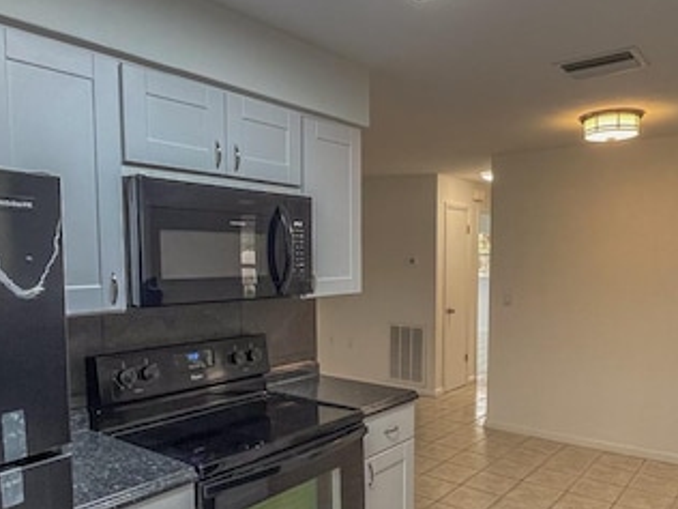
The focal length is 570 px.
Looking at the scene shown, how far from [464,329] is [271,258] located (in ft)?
14.9

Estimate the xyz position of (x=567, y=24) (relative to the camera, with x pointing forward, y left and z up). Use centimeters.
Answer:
(206, -84, 82)

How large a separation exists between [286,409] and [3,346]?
116 centimetres

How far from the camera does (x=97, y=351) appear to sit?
2067 millimetres

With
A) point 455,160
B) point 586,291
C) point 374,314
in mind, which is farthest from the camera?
point 374,314

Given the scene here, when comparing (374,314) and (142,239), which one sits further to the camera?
(374,314)

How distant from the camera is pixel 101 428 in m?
1.94

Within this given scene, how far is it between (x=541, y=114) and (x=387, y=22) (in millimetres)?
1600

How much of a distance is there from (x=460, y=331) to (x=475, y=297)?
17.7 inches

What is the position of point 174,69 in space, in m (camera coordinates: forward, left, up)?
(2.01, 0.52, 0.59)

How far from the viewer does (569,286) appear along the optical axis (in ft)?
14.3

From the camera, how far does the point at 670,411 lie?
3.85 metres

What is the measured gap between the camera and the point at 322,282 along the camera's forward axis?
252cm

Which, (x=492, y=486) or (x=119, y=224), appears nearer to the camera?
(x=119, y=224)

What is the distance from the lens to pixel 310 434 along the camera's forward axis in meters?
1.92

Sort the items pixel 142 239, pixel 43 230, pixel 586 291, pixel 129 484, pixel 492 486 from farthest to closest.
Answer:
1. pixel 586 291
2. pixel 492 486
3. pixel 142 239
4. pixel 129 484
5. pixel 43 230

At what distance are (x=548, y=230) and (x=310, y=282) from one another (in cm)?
279

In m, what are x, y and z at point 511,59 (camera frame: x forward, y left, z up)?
(2.43, -0.74, 0.81)

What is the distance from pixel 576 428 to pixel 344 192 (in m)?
3.00

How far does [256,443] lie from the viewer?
71.0 inches

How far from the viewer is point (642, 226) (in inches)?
157

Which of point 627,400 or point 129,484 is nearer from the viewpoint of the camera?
point 129,484

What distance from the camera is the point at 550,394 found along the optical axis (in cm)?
445
